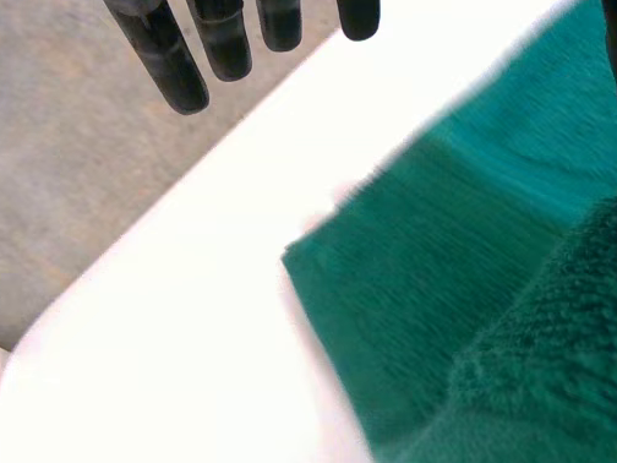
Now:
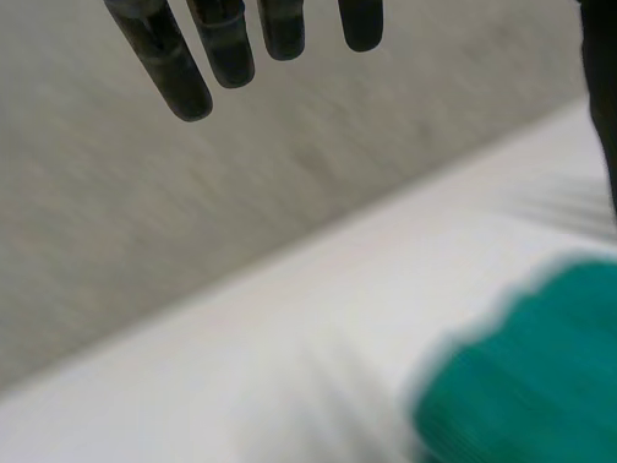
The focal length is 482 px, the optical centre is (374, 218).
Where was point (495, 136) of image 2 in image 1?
out of view
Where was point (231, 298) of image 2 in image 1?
[315, 70]
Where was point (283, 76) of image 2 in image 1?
out of view
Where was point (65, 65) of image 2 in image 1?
out of view
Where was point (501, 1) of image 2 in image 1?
out of view
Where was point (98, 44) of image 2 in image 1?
out of view
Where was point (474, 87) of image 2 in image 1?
out of view
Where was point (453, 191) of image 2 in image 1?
out of view
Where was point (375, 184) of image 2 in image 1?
out of view
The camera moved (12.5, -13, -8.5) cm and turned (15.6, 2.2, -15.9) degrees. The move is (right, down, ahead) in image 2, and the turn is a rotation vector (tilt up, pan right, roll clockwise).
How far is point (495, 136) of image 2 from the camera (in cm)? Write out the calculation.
In image 1: out of view, so can't triangulate
Depth ≈ 78.5 cm
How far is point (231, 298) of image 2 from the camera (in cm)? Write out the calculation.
In image 1: (315, 70)
Lens distortion: small
Corrected for the turn = (315, 70) rotated by (-15.6, -2.2, 15.9) degrees = (323, 191)
Parallax in y = 191 − 298 = -107 px
Pixels from centre = 191 − 218 = -27 px
Depth = (focal length × move down − pixels from centre × move ahead) ÷ parallax = (482 × (-13) − (-27) × (-8.5)) ÷ (-107) = (-6266 − 229.5) ÷ (-107) = -6495.5 ÷ (-107) = 60.7 cm
